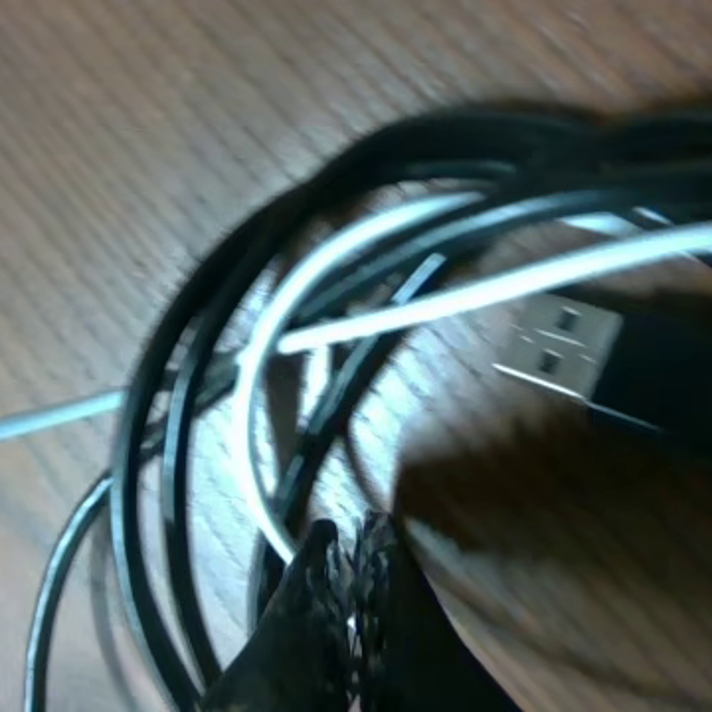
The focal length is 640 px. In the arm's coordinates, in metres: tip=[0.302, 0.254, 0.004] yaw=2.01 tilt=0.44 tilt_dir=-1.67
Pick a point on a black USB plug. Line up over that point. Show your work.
Black USB plug: pixel (705, 388)
Where the gripper would land: (369, 542)
Error right in the picture ≈ 0.045 m
Error up in the picture ≈ 0.034 m
Picture right, in the arm's axes = (cos(yaw), sin(yaw)) = (cos(2.01), sin(2.01)) = (-0.425, 0.905)
Picture up, in the arm's axes = (-sin(yaw), cos(yaw)) = (-0.905, -0.425)
Move = error right × picture right + error up × picture up = 0.045 × (-0.425, 0.905) + 0.034 × (-0.905, -0.425) = (-0.050, 0.026) m
Goal = tip + move = (0.302, 0.254) + (-0.050, 0.026) = (0.252, 0.280) m
Distance to move = √((-0.050)² + 0.026²) = 0.056 m
Already lined up (within 0.02 m)? 0.056 ≥ 0.02, so no
